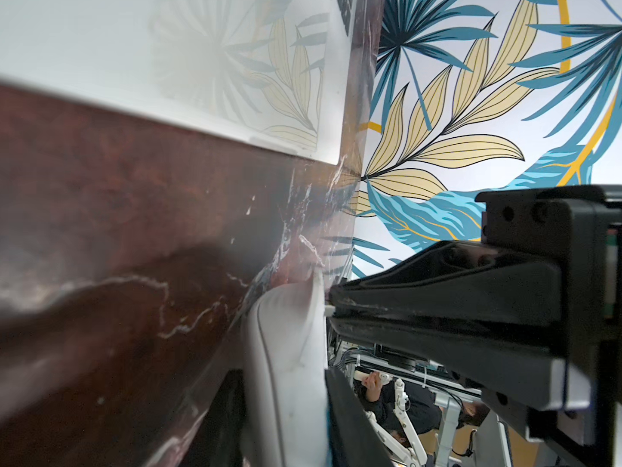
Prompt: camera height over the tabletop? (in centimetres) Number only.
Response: 5.3

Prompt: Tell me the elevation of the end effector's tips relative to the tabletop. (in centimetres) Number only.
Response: 3.1

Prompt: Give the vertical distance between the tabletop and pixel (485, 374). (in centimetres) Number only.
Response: 9.9

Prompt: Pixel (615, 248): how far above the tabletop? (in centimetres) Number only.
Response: 13.2

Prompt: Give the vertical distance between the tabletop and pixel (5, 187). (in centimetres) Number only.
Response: 0.0

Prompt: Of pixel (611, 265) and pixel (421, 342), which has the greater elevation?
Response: pixel (611, 265)

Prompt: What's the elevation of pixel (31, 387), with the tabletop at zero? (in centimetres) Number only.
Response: 0.0

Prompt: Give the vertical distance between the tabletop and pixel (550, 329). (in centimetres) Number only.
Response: 11.6

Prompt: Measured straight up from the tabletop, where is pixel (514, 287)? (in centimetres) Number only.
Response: 10.2

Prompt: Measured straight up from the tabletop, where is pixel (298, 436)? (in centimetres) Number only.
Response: 4.3

